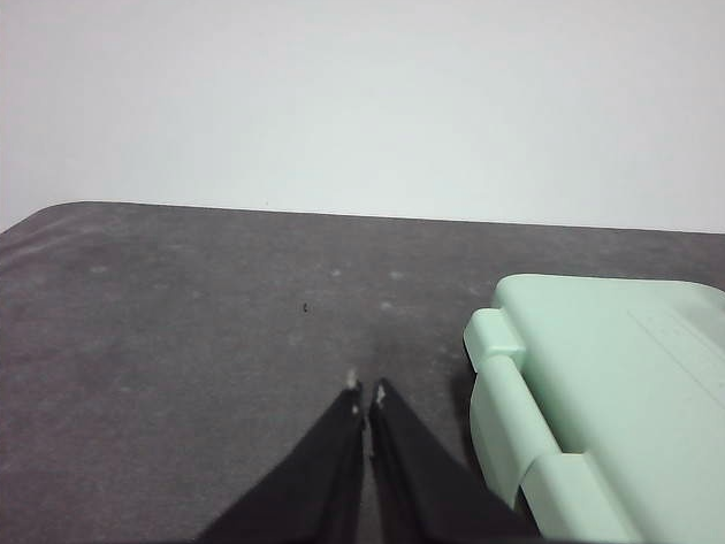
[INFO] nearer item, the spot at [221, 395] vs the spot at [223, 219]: The spot at [221, 395]
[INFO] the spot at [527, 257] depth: 63.4 centimetres
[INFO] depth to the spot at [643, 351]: 27.8 centimetres
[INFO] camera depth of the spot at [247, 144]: 68.3 centimetres
